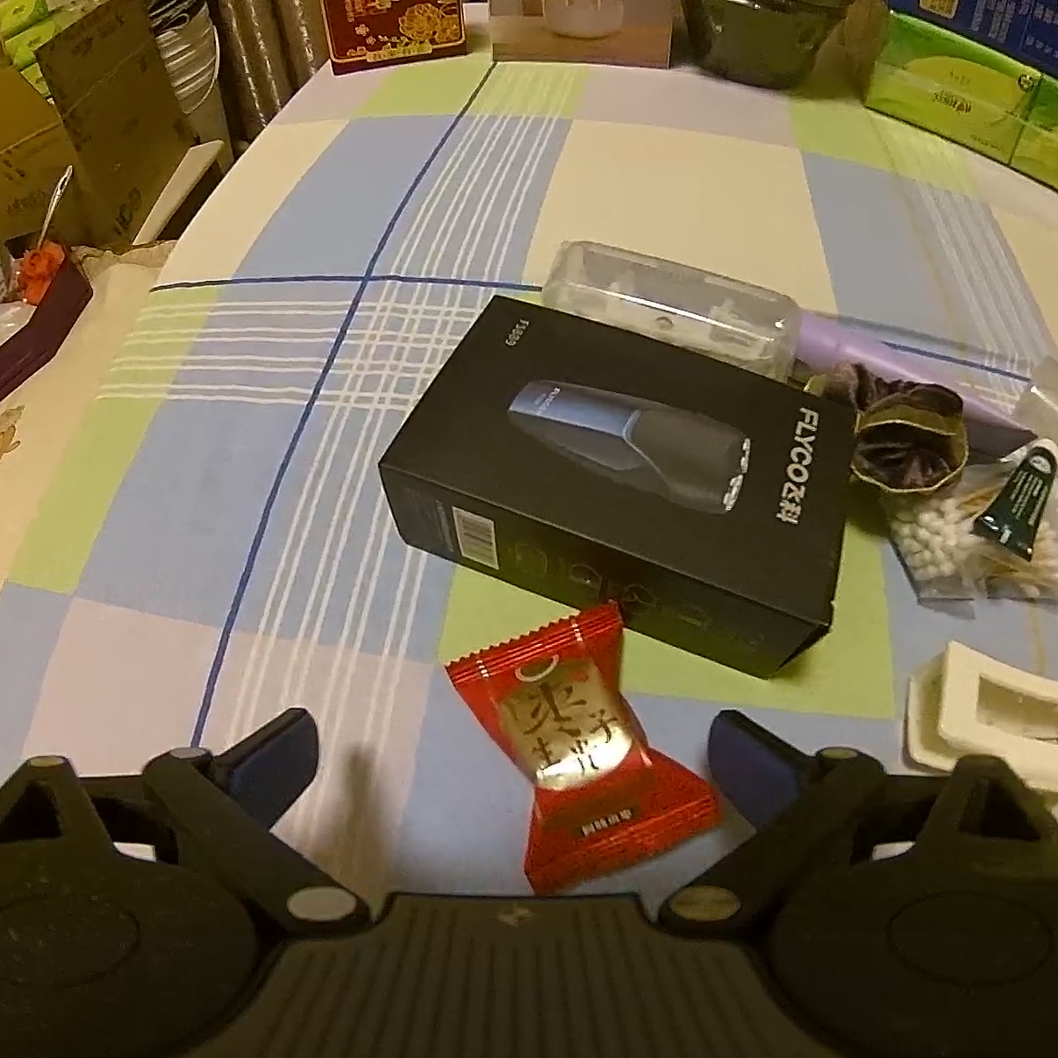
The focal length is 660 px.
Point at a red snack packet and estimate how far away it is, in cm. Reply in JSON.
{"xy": [612, 802], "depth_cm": 15.3}
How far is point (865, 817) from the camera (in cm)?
7.9
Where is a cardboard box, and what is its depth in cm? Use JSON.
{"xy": [578, 461], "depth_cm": 17.7}
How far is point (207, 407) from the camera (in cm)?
25.3
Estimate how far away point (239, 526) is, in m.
0.224
